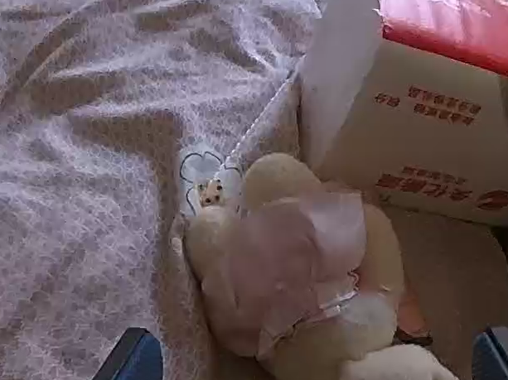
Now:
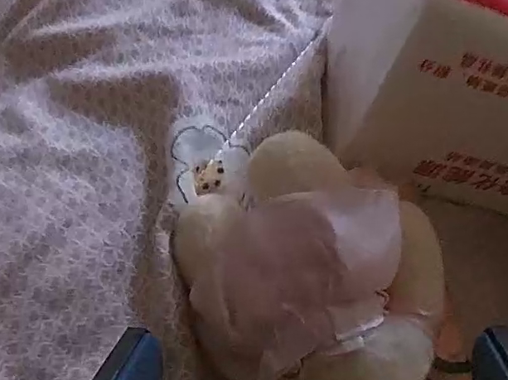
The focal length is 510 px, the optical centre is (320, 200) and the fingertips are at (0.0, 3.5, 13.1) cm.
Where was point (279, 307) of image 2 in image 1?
[274, 288]
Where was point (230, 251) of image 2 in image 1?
[233, 248]
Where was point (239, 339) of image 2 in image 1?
[243, 315]
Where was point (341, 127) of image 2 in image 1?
[315, 149]
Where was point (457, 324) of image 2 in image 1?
[418, 306]
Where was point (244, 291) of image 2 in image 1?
[245, 278]
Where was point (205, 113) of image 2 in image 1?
[205, 141]
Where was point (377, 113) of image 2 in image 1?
[344, 138]
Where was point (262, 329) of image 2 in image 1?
[261, 306]
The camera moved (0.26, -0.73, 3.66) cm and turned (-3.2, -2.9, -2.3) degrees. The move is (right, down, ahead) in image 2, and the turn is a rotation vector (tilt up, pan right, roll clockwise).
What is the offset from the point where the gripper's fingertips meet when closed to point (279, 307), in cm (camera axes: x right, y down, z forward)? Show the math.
Match in image 1: (274, 288)
Lens distortion: small
Corrected for the turn = (274, 288) rotated by (3.2, 2.9, 2.3) degrees = (297, 257)
Shift in y = 257 - 307 = -50 px
Pixels from centre = 257 - 200 = 57 px
Depth = (focal length * move down - pixels from centre * move ahead) / shift = (510 * (-0.73) - 57 * 3.66) / (-50) = (-372.3 - 208.62) / (-50) = -580.92 / (-50) = 11.6 cm
Right of the camera = (x - centre x) * depth / focal length = (279 - 320) * 11.6 / 510 = -0.9 cm
Down from the camera = (y - centre y) * depth / focal length = (307 - 200) * 11.6 / 510 = 2.4 cm
Offset = (right, down, depth) - fingertips = (-0.9, 2.4, 11.6) - (0.0, 3.5, 13.1) = (-0.9, -1.1, -1.5) cm
Is that point where the fingertips would close? maybe
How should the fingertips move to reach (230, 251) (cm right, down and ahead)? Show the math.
Match in image 1: (233, 248)
Lens distortion: small
Corrected for the turn = (233, 248) rotated by (3.2, 2.9, 2.3) degrees = (258, 216)
Shift in y = 216 - 251 = -35 px
Pixels from centre = 216 - 200 = 16 px
Depth = (focal length * move down - pixels from centre * move ahead) / shift = (510 * (-0.73) - 16 * 3.66) / (-35) = (-372.3 - 58.56) / (-35) = -430.86 / (-35) = 12.3 cm
Right of the camera = (x - centre x) * depth / focal length = (230 - 320) * 12.3 / 510 = -2.2 cm
Down from the camera = (y - centre y) * depth / focal length = (251 - 200) * 12.3 / 510 = 1.2 cm
Offset = (right, down, depth) - fingertips = (-2.2, 1.2, 12.3) - (0.0, 3.5, 13.1) = (-2.2, -2.3, -0.8) cm
Is that point where the fingertips would close? no
